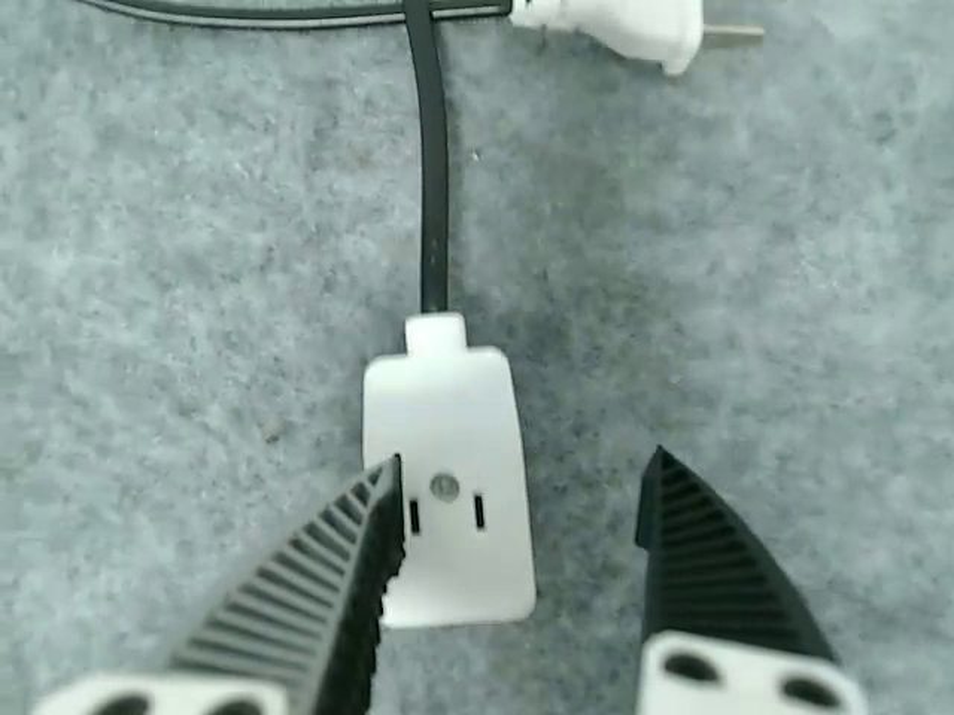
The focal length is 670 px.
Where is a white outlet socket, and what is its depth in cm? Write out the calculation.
Position in the image: (438, 401)
Endpoints: (427, 316), (462, 622)
Span in the image = √((462 − 427)² + (622 − 316)²) = 308 px
Physical span ≈ 6.1 cm
Distance from the camera = focal length × physical span ÷ span in the image = 670 × 6.1 ÷ 308 = 13.3 cm
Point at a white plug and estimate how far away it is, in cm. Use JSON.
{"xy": [653, 30], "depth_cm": 15.1}
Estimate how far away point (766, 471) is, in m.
0.156
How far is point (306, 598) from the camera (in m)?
0.089
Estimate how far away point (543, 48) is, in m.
0.160
